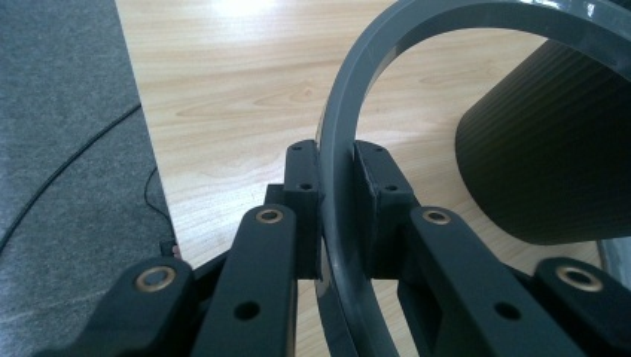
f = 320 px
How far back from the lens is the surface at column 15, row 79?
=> 87.0 centimetres
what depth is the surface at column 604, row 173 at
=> 24.8 centimetres
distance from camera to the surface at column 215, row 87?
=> 32.4 centimetres
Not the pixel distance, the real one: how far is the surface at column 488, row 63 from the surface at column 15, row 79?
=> 114.4 centimetres
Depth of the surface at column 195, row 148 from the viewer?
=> 29.5 centimetres
